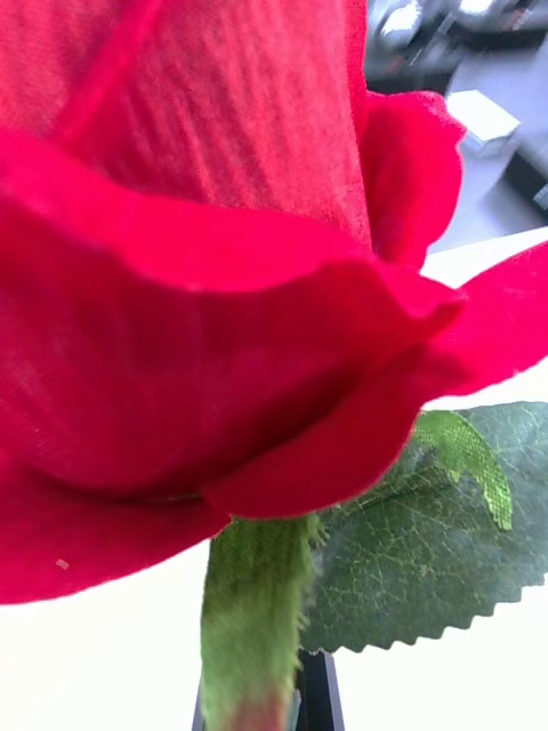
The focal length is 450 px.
600 millimetres — is the spot at pixel <104, 705> closer than that to the camera? Format: JSON

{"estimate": true}

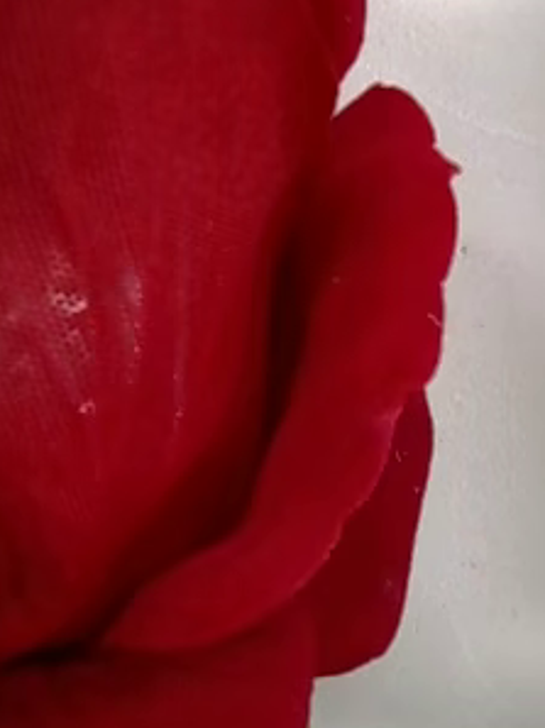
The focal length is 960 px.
80 millimetres — is the spot at pixel <534, 345> closer than that to the camera? Format: JSON

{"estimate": false}

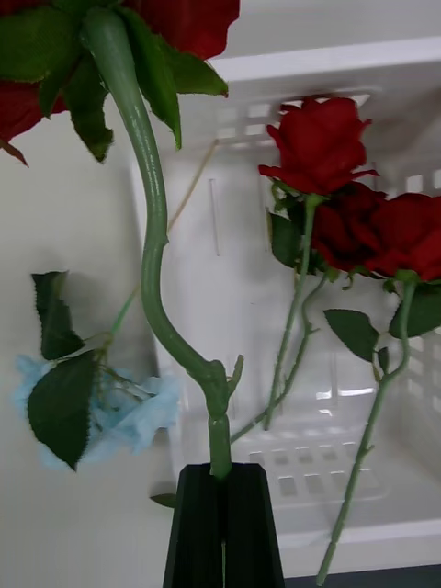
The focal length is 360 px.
710 millimetres — is the spot at pixel <419, 344> closer than that to the camera? Format: JSON

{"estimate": true}

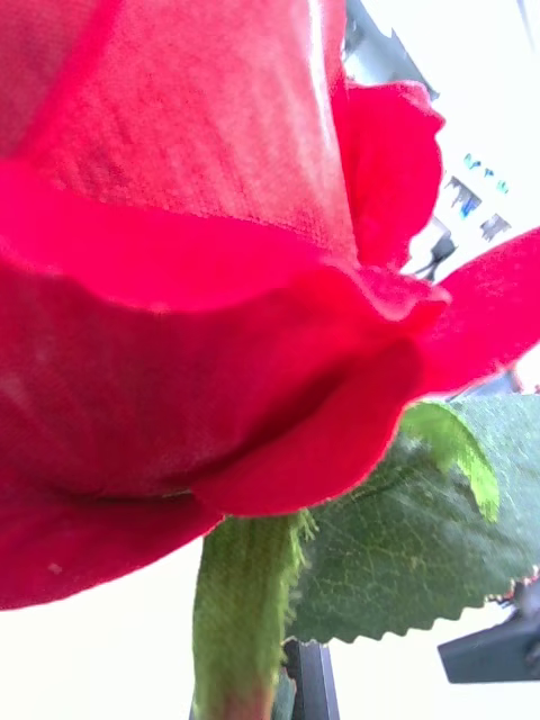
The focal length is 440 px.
200 millimetres — is the spot at pixel <174, 629> closer than that to the camera? Format: JSON

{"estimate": false}

